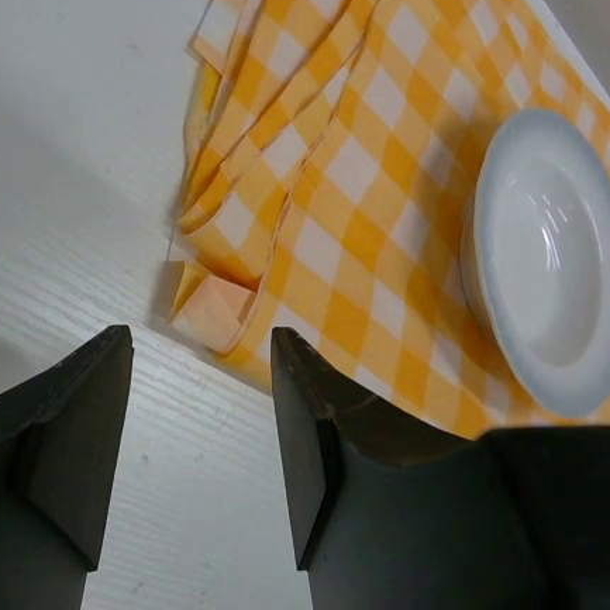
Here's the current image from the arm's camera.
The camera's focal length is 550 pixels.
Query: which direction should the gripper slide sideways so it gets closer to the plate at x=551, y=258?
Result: Right.
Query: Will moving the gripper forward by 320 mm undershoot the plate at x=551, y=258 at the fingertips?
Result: No.
